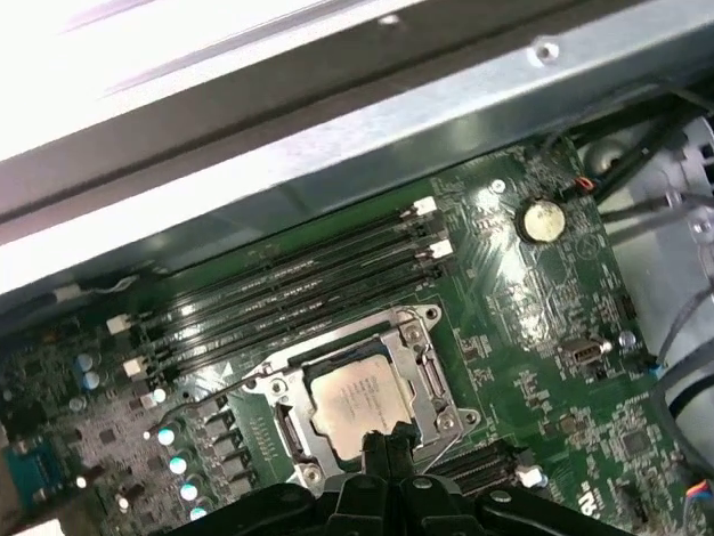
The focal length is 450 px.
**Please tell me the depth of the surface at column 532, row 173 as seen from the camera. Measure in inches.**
Around 8.8 in.

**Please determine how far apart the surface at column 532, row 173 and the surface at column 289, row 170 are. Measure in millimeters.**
Around 185 mm.

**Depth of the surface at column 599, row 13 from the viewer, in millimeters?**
The depth is 70 mm.

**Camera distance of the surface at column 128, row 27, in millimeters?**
Somewhere near 234 mm.

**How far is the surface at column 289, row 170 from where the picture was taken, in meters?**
Around 0.070 m.

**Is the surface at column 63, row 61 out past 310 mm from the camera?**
No

